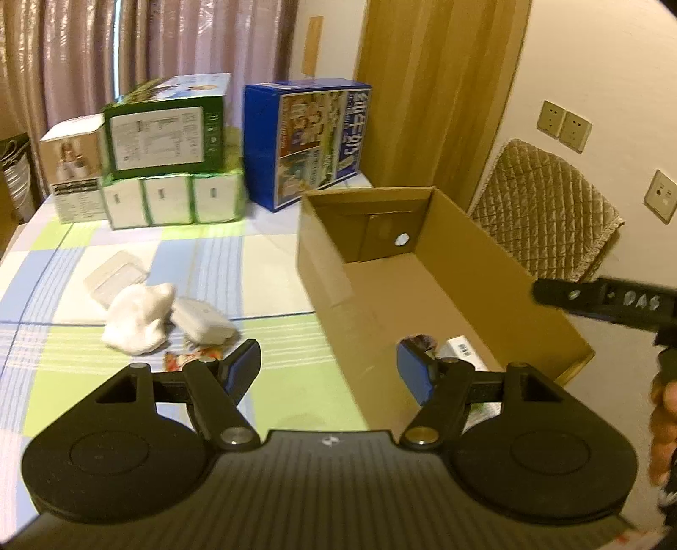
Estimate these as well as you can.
<question>Who's farther from the camera here, the white flat case at (199, 320) or the surface at (503, 39)?</question>
<answer>The surface at (503, 39).</answer>
<question>What is the Euclidean distance between the checked tablecloth at (212, 262) and the white flat case at (199, 320)? Measure in millimetres.</question>
<answer>160 millimeters.</answer>
<question>How far off is the checked tablecloth at (212, 262) from whoever took this picture? Measure in millimetres.</question>
<answer>456 millimeters.</answer>
<question>Is the surface at (243, 411) more remote from the camera than the surface at (183, 251)?</question>
<answer>No.</answer>
<question>Report the depth value at the surface at (343, 240). Measure in millimetres.</question>
<answer>459 millimeters.</answer>
<question>The surface at (104, 432): less than 28 millimeters from camera?</question>
<answer>No.</answer>
<question>How far into the scene is the surface at (148, 99), counting from the camera? Measure in millimetres.</question>
<answer>370 millimeters.</answer>
